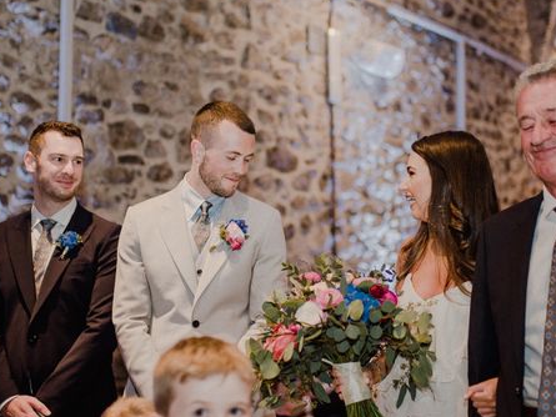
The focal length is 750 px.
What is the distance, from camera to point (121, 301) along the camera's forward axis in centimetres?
289

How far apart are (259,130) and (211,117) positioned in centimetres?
246

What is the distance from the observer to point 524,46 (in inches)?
341

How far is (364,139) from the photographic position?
6.44m

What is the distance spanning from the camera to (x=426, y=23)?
7.18 meters

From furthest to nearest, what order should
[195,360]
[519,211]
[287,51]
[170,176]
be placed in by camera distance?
[287,51]
[170,176]
[519,211]
[195,360]

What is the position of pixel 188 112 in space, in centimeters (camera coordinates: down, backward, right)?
(-62, -485, -58)

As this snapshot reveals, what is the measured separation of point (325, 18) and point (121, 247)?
12.1ft

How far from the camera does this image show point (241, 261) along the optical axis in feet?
9.54

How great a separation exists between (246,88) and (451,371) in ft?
10.3

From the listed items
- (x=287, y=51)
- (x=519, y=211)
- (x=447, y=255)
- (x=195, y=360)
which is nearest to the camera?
(x=195, y=360)

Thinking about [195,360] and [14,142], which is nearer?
[195,360]

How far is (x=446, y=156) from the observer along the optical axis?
289cm

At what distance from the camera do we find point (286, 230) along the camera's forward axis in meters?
5.59

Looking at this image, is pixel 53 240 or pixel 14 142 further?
pixel 14 142

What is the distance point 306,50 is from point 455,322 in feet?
12.0

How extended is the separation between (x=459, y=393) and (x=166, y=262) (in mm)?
1175

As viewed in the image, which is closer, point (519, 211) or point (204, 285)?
point (519, 211)

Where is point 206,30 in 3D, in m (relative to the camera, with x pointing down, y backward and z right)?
(-1.20, -5.04, -0.48)

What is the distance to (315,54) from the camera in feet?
19.6

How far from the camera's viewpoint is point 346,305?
2.39 metres

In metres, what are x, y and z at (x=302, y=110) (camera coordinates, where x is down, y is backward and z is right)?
(-0.76, -5.81, 0.19)

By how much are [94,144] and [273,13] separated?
196cm
